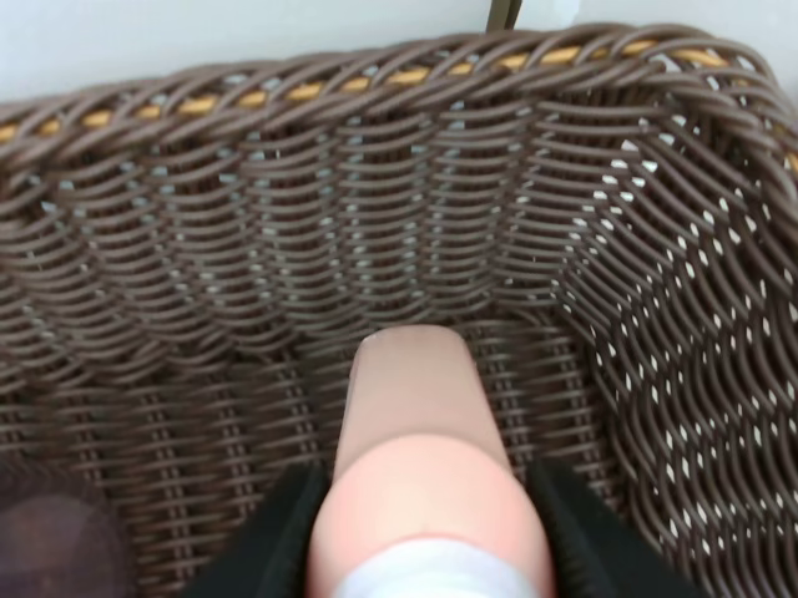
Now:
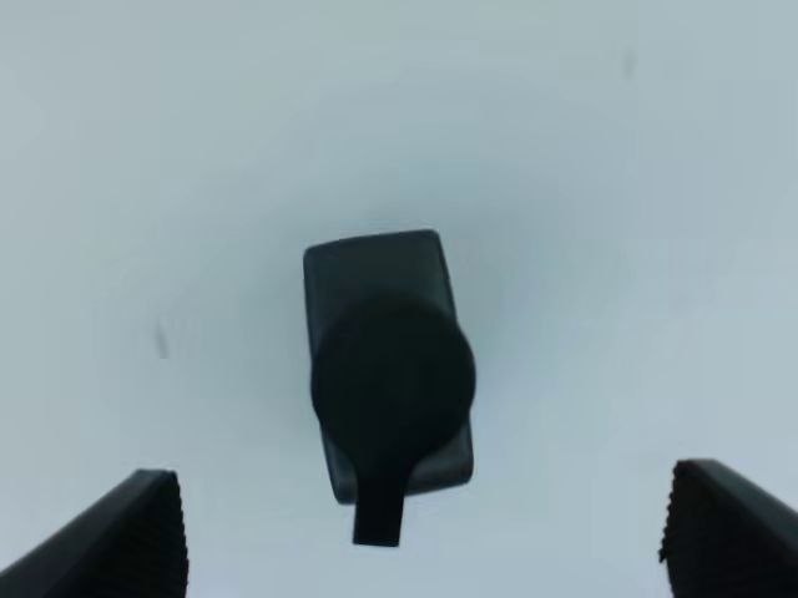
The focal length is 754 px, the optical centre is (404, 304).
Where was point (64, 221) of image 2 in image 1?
out of view
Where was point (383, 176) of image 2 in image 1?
out of view
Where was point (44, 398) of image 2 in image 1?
out of view
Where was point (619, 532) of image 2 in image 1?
out of view
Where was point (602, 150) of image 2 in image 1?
out of view
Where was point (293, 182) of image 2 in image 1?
out of view
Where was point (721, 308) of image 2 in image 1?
out of view
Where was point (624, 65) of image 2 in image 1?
out of view
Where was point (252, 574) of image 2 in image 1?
out of view
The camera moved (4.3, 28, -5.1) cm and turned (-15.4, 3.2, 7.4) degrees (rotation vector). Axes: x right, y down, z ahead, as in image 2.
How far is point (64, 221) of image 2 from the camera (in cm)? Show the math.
Match in image 1: out of view, so can't triangulate
Estimated depth ≈ 27.2 cm
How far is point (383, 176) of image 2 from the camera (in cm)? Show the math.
Match in image 1: out of view, so can't triangulate
Estimated depth ≈ 28.0 cm
